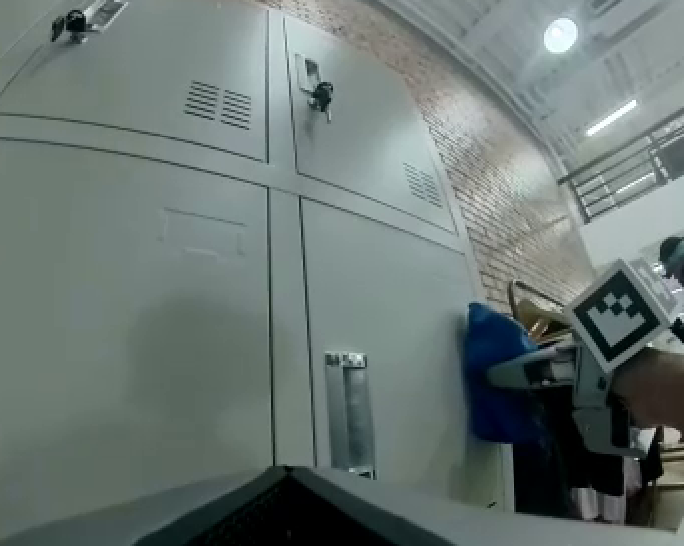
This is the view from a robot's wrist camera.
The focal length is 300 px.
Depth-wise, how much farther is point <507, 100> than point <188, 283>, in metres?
approx. 4.010 m
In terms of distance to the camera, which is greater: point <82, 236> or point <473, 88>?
point <473, 88>
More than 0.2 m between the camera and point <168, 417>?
no
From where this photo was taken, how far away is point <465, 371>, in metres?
approx. 0.321 m
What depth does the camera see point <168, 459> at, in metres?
approx. 0.133 m
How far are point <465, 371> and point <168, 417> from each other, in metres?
approx. 0.300 m
